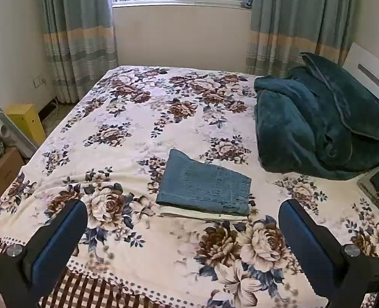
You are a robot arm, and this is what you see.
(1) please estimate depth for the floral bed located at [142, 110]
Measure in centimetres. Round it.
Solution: 142cm
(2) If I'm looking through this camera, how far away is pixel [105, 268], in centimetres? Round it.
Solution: 69cm
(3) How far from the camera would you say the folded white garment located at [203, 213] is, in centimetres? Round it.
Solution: 86cm
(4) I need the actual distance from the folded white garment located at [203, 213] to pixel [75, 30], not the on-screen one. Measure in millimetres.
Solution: 2191mm
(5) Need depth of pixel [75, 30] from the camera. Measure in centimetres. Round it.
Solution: 194cm
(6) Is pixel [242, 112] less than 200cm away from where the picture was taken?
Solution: yes
